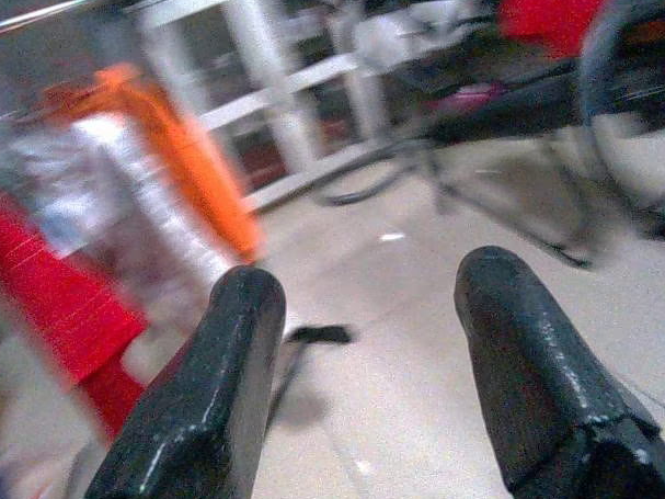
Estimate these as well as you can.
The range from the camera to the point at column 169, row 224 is 63.8 centimetres.
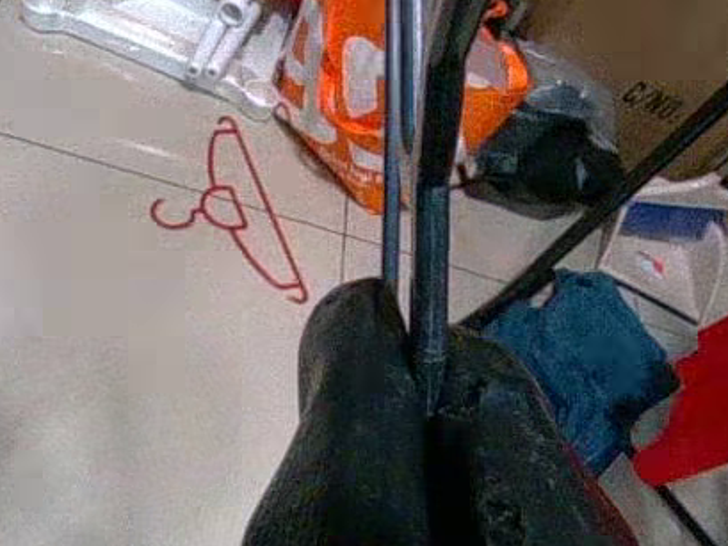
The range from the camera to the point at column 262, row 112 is 112.7 centimetres.
